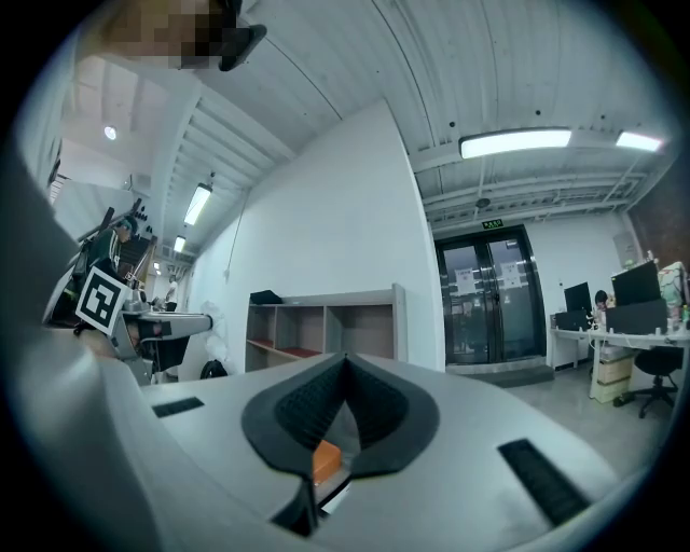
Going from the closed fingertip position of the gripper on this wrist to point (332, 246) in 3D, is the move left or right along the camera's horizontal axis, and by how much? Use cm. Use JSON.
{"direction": "left", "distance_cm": 6.8}

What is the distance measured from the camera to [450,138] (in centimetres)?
119.5

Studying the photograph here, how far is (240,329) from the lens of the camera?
3.749ft

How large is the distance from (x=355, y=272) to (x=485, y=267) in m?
3.015

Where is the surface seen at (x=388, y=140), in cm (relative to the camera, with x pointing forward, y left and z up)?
(79.3, -24.4, 77.2)

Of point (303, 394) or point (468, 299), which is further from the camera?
point (468, 299)

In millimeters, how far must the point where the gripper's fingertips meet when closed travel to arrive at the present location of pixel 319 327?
680

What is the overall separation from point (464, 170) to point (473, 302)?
85.16 inches

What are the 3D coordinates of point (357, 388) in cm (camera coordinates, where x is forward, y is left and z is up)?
(8.6, -0.6, -7.3)

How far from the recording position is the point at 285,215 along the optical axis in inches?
45.18

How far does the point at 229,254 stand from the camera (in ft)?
5.570

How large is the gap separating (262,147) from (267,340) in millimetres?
1880

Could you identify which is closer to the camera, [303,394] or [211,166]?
[303,394]

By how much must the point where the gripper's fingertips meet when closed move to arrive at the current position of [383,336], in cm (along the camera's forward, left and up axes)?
(46.8, -14.1, -19.7)

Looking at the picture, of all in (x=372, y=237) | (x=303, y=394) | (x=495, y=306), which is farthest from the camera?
(x=495, y=306)

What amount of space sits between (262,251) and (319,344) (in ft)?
2.908

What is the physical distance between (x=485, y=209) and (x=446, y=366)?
9.112ft

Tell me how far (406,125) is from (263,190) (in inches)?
64.09

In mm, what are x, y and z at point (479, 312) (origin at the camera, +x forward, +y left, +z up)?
(2339, -2319, -733)

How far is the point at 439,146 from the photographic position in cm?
130.5

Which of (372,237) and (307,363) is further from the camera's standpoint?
(372,237)

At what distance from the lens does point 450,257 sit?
9.230 feet

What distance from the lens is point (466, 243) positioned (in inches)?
105.84

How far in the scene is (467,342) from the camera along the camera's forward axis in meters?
2.318

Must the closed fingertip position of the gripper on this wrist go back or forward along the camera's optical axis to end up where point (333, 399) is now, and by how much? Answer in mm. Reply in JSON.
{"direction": "back", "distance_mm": 22}

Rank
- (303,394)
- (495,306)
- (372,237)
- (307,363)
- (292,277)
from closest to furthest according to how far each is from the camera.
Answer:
(303,394), (307,363), (372,237), (292,277), (495,306)

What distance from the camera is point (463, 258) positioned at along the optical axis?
2.680 m
